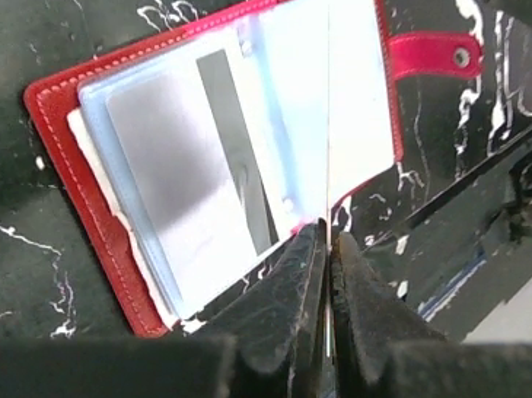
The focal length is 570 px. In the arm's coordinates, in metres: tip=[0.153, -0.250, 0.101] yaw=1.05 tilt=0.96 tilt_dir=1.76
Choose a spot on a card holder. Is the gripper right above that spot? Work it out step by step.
Card holder: at (88, 110)
Going straight down, the gripper lands at: (172, 176)
Gap right in the picture ≈ -0.025 m
Gap up in the picture ≈ 0.027 m
Picture right, in the arm's axes = (cos(yaw), sin(yaw)) = (cos(1.05), sin(1.05)) = (0.498, 0.867)
Picture up, in the arm's axes = (-sin(yaw), cos(yaw)) = (-0.867, 0.498)
Move = gap right × picture right + gap up × picture up = -0.025 × (0.498, 0.867) + 0.027 × (-0.867, 0.498) = (-0.036, -0.008) m
Goal = tip + move = (0.153, -0.250) + (-0.036, -0.008) = (0.117, -0.258) m
Distance to move = √((-0.036)² + (-0.008)²) = 0.037 m
Lined up (within 0.02 m)? 0.037 ≥ 0.02, so no
